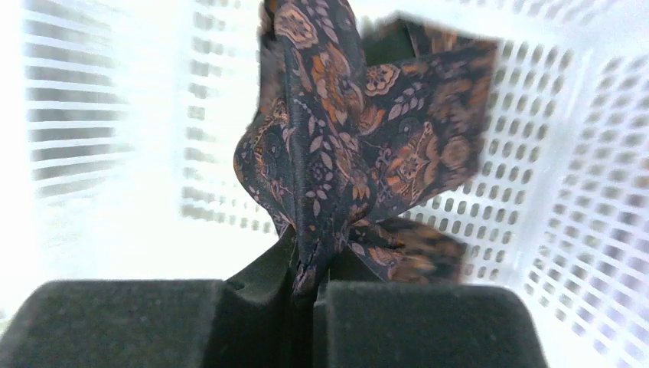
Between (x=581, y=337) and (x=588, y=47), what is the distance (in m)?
0.174

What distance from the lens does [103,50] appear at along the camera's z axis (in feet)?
0.603

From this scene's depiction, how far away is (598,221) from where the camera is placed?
202 millimetres

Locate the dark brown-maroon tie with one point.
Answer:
[344, 153]

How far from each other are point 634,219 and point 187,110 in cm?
29.1

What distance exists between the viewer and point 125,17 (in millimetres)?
190

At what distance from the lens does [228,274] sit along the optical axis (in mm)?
279

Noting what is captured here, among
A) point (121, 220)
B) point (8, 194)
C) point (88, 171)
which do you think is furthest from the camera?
point (121, 220)

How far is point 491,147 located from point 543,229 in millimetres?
70

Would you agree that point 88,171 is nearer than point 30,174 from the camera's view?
No

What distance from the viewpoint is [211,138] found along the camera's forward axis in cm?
24.7

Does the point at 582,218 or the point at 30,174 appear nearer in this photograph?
the point at 30,174

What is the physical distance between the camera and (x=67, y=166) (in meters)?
0.183

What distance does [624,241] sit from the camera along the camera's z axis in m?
0.187

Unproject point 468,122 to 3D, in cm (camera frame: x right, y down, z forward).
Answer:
(9.1, -3.9, 21.8)

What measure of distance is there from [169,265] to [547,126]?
306 millimetres

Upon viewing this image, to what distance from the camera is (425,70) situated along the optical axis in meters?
0.207

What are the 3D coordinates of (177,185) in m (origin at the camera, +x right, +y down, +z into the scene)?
(-0.120, 0.002, 0.258)
